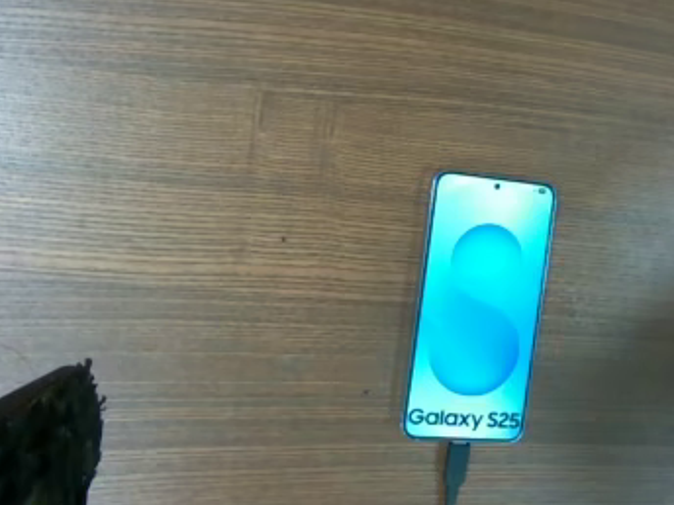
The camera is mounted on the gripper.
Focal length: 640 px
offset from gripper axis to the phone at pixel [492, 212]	5 cm to the right, then 9 cm down.
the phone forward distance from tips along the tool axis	23 cm.
